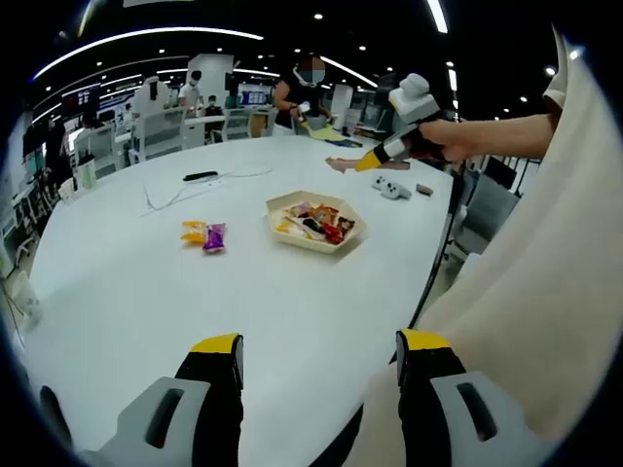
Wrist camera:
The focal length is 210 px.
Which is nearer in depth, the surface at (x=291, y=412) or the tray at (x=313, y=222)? The surface at (x=291, y=412).
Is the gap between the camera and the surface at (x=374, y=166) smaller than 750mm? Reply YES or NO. YES.
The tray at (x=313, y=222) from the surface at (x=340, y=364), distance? 280mm.
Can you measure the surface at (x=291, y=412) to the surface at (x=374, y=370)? 113mm.
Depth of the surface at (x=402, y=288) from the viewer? 337mm.
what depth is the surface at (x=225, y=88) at 2769mm.
